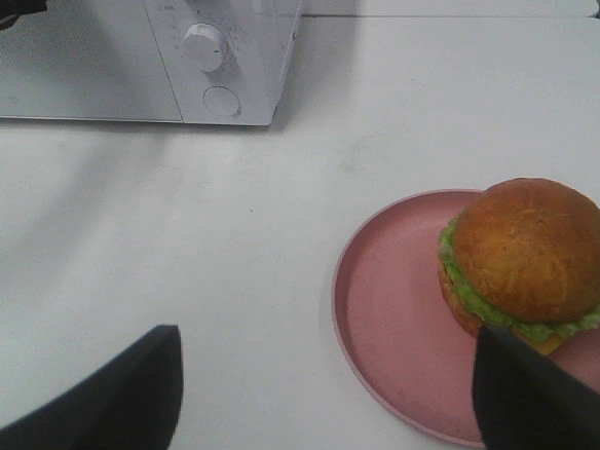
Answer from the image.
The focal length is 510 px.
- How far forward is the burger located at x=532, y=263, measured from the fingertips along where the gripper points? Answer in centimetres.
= 17.6
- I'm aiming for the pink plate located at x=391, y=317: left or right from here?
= right
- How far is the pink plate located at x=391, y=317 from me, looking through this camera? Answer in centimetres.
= 38.9
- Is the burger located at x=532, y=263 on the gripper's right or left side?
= right
